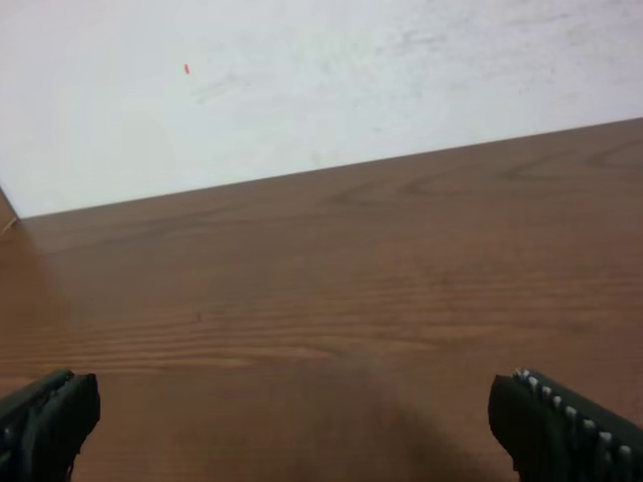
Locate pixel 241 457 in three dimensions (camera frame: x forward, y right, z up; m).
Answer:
(0.264, -0.049, -0.133)

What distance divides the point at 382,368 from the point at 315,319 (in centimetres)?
7.6

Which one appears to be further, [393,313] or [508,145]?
[508,145]

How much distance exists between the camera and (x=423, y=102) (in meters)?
0.564

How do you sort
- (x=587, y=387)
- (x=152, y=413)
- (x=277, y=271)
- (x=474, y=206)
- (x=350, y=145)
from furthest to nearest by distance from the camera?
1. (x=350, y=145)
2. (x=474, y=206)
3. (x=277, y=271)
4. (x=152, y=413)
5. (x=587, y=387)

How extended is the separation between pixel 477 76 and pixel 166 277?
44.0 centimetres

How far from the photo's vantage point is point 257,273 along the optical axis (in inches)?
16.78

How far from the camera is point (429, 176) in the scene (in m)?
0.538

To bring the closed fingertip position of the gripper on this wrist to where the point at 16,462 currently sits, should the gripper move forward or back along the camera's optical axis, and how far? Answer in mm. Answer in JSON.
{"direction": "back", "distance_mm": 22}

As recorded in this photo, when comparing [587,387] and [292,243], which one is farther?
[292,243]

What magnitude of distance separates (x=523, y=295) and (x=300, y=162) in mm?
357

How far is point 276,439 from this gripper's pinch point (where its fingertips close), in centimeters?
19.9

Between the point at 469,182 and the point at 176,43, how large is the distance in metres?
0.389

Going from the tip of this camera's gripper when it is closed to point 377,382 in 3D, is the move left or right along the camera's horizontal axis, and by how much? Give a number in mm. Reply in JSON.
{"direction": "right", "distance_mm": 44}

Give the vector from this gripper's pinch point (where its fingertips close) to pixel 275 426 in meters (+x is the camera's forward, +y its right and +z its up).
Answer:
(0.184, -0.024, -0.086)

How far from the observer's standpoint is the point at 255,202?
55.9 centimetres

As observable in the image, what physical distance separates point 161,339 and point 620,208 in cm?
43.2

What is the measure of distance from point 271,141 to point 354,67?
5.65 inches

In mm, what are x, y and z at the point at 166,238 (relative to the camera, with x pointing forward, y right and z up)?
(520, -189, 2)

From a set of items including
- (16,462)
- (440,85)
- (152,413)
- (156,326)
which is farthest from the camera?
(440,85)

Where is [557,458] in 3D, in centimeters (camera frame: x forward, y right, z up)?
(8.3, 4.4, -4.1)

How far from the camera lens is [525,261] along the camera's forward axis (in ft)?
1.225

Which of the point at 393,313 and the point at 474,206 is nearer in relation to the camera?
the point at 393,313

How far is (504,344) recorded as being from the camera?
1.002ft

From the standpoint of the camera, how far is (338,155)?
0.602 meters

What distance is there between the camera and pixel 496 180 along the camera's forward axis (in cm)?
50.0

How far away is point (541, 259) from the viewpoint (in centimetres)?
37.3
